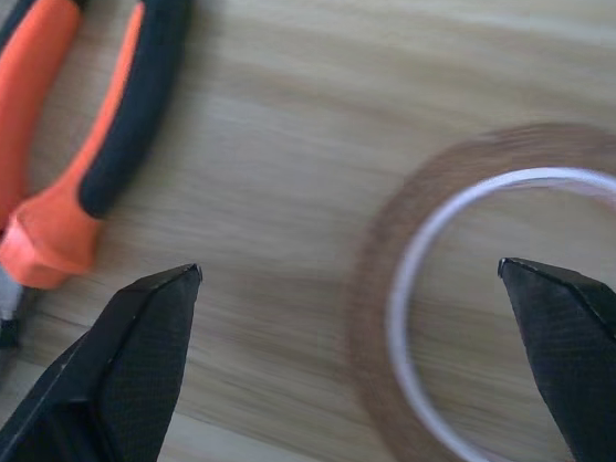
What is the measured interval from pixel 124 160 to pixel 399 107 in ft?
0.265

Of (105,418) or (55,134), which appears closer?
(105,418)

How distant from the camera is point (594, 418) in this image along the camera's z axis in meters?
0.069

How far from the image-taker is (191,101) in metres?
0.135

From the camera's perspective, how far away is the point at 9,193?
0.409 ft

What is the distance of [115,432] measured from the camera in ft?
0.205

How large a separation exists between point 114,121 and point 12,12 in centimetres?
5.0

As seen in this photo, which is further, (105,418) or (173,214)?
(173,214)

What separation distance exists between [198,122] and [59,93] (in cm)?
4.7

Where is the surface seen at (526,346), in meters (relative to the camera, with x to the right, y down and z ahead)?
(0.047, 0.025, 0.092)

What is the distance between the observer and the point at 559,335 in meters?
0.079

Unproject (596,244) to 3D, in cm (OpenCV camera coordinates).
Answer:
(7.9, 0.4, 11.7)

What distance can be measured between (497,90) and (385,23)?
39 mm

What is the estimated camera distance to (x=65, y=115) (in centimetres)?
13.7

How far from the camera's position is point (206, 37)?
138 mm

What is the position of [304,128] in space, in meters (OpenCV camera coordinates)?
(-0.001, -0.030, 0.131)

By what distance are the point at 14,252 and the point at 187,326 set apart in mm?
57

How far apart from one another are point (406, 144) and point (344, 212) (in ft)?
0.089

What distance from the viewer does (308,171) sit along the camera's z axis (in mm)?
128

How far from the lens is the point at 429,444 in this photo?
0.111m
